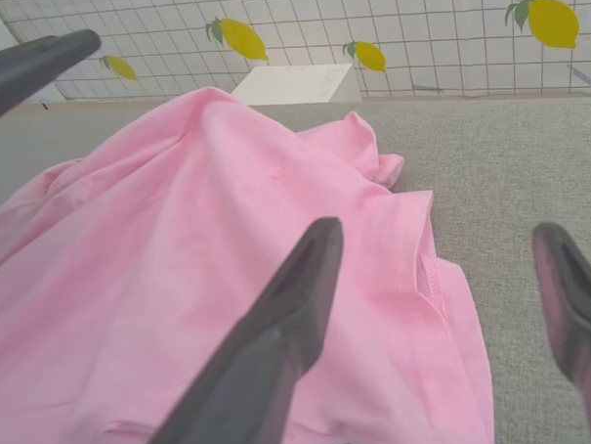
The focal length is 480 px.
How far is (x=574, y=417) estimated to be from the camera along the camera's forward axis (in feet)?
0.55

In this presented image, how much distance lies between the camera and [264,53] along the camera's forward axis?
97.8cm

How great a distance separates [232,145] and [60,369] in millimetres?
131

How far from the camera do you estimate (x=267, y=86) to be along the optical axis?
94.5 centimetres

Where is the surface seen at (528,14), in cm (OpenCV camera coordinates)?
(36.6, -33.2, 69.1)

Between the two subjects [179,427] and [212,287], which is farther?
[212,287]

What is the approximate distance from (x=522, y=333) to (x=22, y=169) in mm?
430

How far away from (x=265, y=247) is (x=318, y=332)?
154mm

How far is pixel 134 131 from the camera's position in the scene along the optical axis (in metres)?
0.31

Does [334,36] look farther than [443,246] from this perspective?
Yes

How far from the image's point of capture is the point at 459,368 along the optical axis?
18.9 centimetres

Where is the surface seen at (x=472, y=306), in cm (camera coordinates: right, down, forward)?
(7.9, 3.9, 20.9)

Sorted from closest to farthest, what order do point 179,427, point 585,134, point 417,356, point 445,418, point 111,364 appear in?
1. point 179,427
2. point 445,418
3. point 417,356
4. point 111,364
5. point 585,134

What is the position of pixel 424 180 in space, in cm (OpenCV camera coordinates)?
(7.9, -2.5, 29.0)

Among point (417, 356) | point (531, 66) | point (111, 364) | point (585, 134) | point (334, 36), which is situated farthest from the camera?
point (334, 36)

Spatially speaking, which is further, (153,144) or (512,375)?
(153,144)

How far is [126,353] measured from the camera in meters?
0.24

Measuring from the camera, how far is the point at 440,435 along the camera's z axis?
171mm

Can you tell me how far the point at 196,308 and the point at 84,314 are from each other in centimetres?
6.1

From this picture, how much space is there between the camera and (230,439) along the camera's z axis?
68 millimetres

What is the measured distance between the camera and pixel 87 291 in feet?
0.90

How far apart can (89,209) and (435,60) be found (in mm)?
700

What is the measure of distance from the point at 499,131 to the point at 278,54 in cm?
73.1
